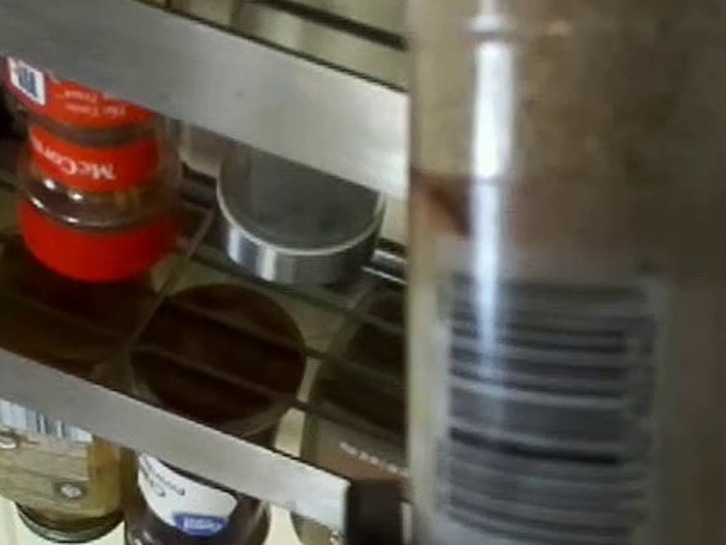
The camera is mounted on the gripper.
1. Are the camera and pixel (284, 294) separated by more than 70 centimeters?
no
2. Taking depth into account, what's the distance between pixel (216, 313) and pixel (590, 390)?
approximately 25 centimeters
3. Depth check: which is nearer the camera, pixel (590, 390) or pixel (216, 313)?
pixel (590, 390)
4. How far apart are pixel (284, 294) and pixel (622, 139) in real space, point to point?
approximately 26 centimeters
